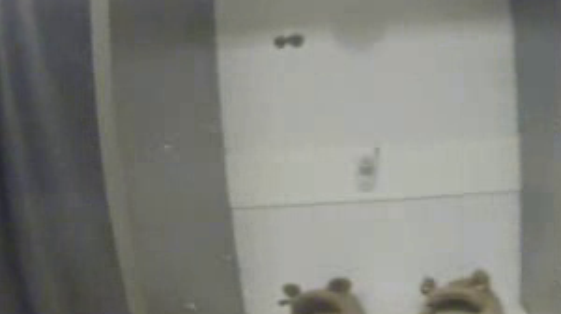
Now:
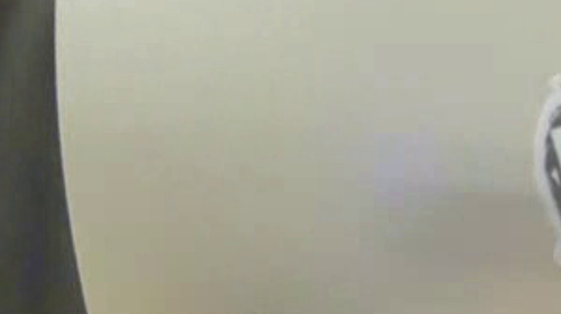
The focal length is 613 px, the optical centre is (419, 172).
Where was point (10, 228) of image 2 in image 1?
out of view
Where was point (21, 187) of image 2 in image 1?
out of view
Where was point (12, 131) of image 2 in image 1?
out of view
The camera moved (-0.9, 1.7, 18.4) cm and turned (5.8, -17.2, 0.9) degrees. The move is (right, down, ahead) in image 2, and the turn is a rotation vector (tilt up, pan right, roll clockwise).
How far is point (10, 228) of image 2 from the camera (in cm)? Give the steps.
In image 1: out of view, so can't triangulate
Depth by eye ~ 68.8 cm
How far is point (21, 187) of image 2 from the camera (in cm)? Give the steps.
In image 1: out of view, so can't triangulate
Depth by eye ~ 71.5 cm
